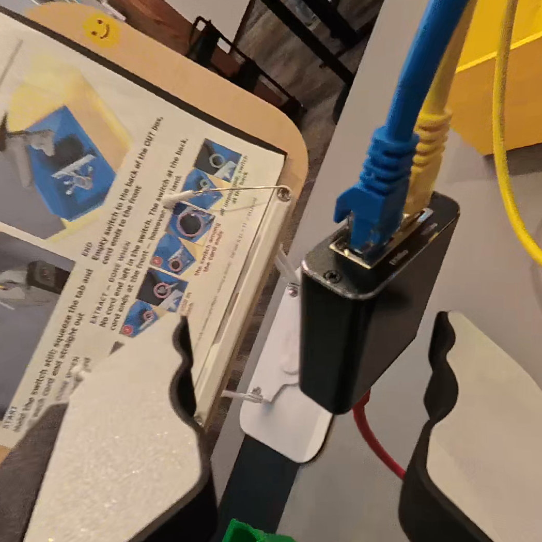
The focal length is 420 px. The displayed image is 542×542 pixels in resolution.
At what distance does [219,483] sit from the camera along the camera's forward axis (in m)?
0.484

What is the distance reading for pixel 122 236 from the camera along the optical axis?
1.108 feet

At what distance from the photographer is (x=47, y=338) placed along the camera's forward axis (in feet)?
1.024

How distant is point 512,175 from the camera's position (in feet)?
1.137

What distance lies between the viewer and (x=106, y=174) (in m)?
0.345

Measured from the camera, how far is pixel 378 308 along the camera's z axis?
3.96 inches

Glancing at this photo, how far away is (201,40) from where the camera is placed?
2460mm

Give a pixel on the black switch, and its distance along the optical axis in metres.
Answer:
(361,300), 0.096 metres

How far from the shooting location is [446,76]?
0.088 metres
